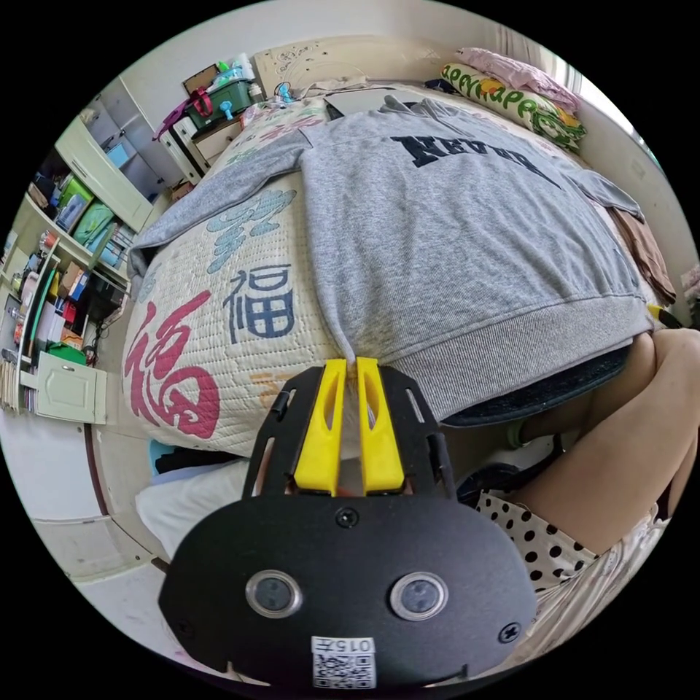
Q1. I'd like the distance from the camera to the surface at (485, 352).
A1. It's roughly 17.4 cm from the lens.

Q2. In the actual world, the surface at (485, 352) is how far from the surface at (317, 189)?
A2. roughly 32.4 cm

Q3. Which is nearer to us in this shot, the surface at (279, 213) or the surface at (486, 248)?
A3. Should be the surface at (486, 248).

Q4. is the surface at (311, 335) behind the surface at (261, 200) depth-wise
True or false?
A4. false

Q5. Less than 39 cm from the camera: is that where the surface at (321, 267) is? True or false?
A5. true

